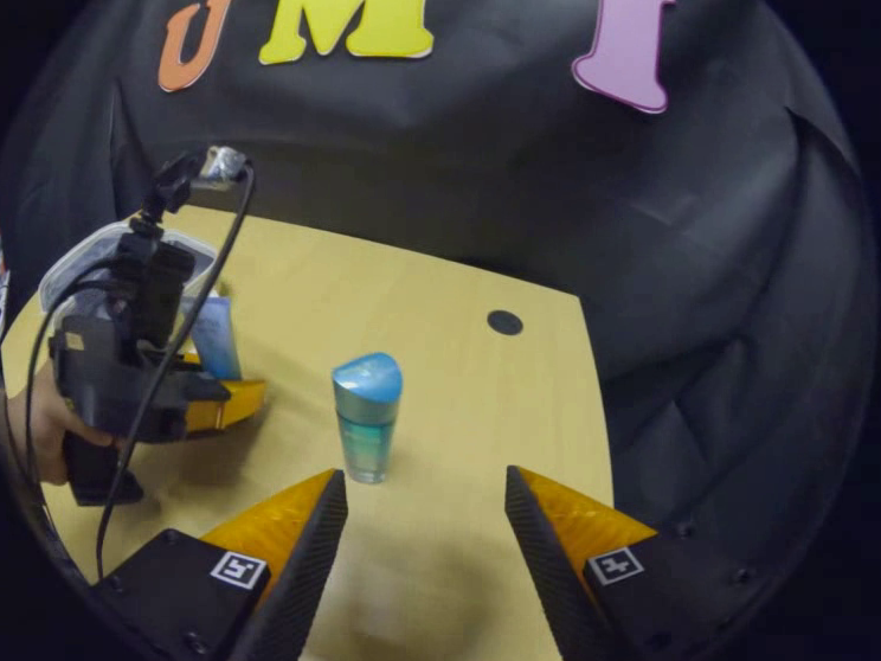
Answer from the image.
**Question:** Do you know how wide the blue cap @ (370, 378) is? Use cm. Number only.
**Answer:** 3.9

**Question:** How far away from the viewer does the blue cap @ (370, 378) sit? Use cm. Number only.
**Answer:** 21.5

